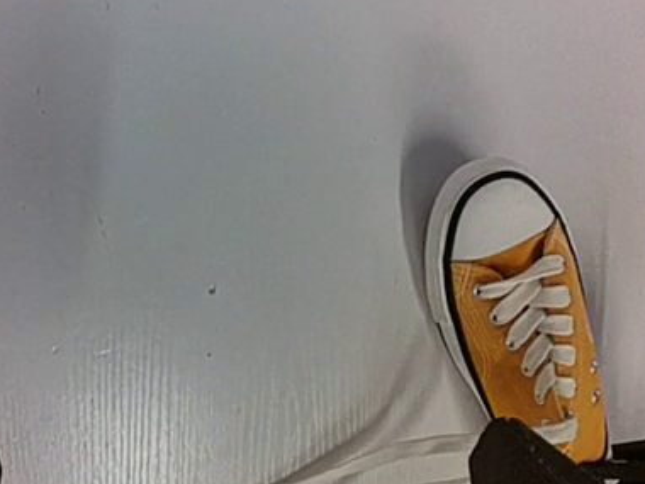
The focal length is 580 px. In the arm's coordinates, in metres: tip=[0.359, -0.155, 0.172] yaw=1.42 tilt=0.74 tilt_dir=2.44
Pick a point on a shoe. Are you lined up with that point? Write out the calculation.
Shoe: at (503, 274)
Where the gripper would land, going straight down: (82, 334)
Offset right in the picture ~ 0.224 m
Offset up in the picture ~ 0.023 m
Picture right, in the arm's axes = (cos(yaw), sin(yaw)) = (cos(1.42), sin(1.42)) = (0.150, 0.989)
Picture up, in the arm's axes = (-sin(yaw), cos(yaw)) = (-0.989, 0.150)
Move = offset right * picture right + offset up * picture up = 0.224 * (0.150, 0.989) + 0.023 * (-0.989, 0.150) = (0.011, 0.225) m
Target = tip + move = (0.359, -0.155) + (0.011, 0.225) = (0.370, 0.070) m
Length of the move = sqrt(0.011**2 + 0.225**2) = 0.225 m
Lined up (within 0.02 m)? 0.225 >= 0.02, so no
